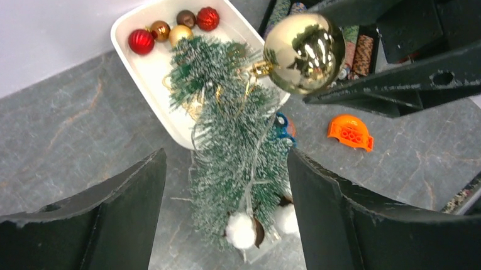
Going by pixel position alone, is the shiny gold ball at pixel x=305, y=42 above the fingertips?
Yes.
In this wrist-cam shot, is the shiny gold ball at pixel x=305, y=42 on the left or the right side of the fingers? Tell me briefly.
The shiny gold ball at pixel x=305, y=42? right.
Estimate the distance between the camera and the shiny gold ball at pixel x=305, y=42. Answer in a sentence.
The shiny gold ball at pixel x=305, y=42 sits about 17.4 cm away.
